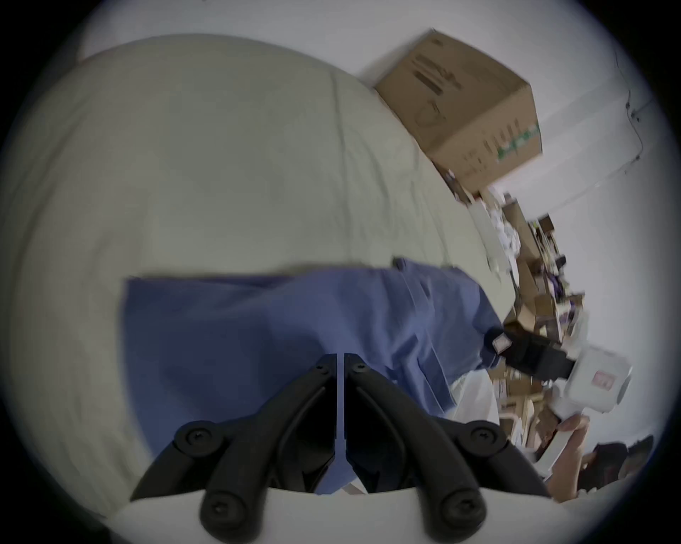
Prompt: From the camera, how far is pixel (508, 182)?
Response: 152.4 cm.

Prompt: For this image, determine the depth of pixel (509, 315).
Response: 86.9 cm.

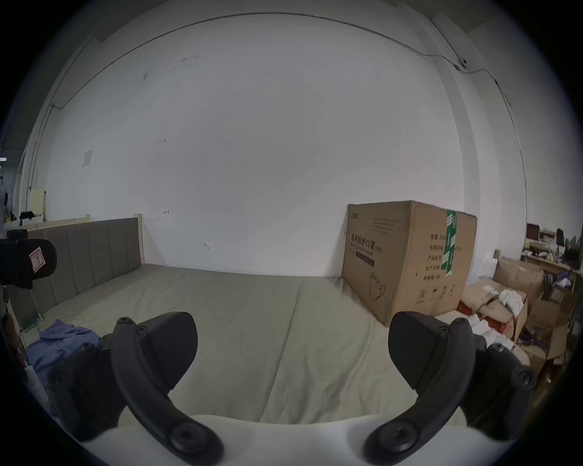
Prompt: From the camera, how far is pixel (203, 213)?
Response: 102.4 cm.

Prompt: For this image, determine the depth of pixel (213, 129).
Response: 94.9 cm.

